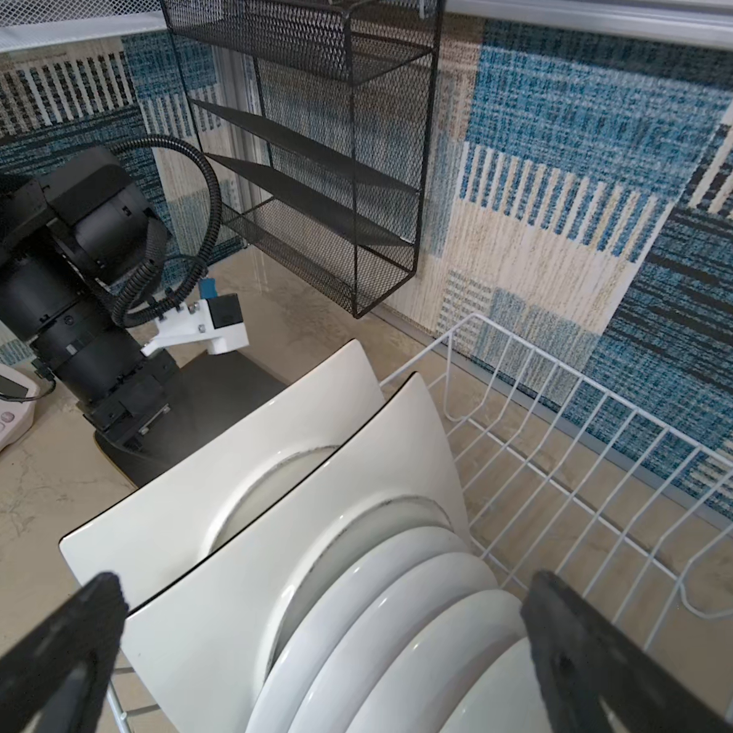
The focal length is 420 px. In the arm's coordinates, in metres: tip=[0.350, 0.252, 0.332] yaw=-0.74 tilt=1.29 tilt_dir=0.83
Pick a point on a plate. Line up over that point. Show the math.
Plate: at (457, 648)
Where the gripper would land: (325, 725)
Gap right in the picture ≈ 0.067 m
Gap up in the picture ≈ 0.027 m
Picture right, in the arm's axes = (cos(yaw), sin(yaw)) = (cos(-0.74), sin(-0.74)) = (0.738, -0.674)
Picture up, in the arm's axes = (-sin(yaw), cos(yaw)) = (0.674, 0.738)
Move = gap right * picture right + gap up * picture up = 0.067 * (0.738, -0.674) + 0.027 * (0.674, 0.738) = (0.068, -0.025) m
New position = tip + move = (0.350, 0.252) + (0.068, -0.025) = (0.418, 0.227) m
Distance to move = sqrt(0.068^2 + (-0.025)^2) = 0.072 m
Lined up before moving (within 0.02 m)? 0.072 >= 0.02, so no
